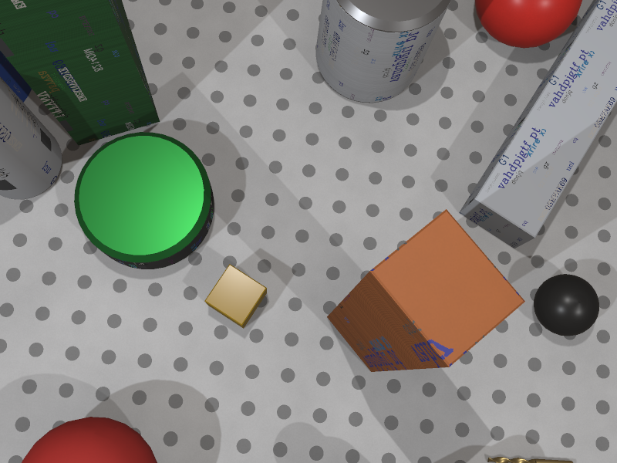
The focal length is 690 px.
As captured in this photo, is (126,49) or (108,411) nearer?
(126,49)

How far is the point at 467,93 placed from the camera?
19.46 inches

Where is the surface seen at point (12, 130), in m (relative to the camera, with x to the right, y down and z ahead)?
(-0.162, -0.055, 0.379)

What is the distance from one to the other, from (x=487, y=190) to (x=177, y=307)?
214 millimetres

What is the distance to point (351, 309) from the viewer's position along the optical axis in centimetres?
35.2

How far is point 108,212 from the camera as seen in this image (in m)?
0.426

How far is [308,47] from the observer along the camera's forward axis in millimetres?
495

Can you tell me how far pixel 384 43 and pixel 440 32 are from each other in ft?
0.403

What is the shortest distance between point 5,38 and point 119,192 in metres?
0.126

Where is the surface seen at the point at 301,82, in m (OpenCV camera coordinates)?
(-0.005, -0.106, 0.489)

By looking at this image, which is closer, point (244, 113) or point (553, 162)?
point (553, 162)

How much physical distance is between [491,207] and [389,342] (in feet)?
0.505

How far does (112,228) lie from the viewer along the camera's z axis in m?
0.425

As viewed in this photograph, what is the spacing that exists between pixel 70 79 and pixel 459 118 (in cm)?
26.2

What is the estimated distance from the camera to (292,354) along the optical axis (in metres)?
0.449

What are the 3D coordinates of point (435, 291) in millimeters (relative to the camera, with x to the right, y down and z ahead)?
(47, 22, 258)

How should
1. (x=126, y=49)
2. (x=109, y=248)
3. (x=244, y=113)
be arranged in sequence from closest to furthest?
(x=126, y=49)
(x=109, y=248)
(x=244, y=113)

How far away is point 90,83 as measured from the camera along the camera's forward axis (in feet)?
1.291

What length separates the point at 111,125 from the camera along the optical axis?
45.6 cm

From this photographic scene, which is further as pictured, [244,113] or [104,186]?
[244,113]

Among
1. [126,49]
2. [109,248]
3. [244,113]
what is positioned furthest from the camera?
[244,113]

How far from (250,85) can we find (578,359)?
11.47 inches

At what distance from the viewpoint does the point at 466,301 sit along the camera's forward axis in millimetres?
258
